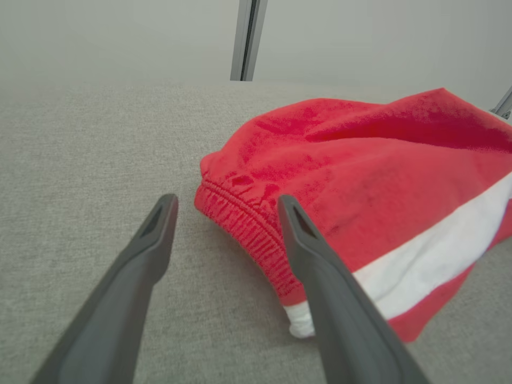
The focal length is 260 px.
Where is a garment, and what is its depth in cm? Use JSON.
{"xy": [407, 177], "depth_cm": 15.1}
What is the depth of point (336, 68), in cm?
72.7
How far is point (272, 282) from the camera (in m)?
0.12
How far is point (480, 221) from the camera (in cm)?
15.9
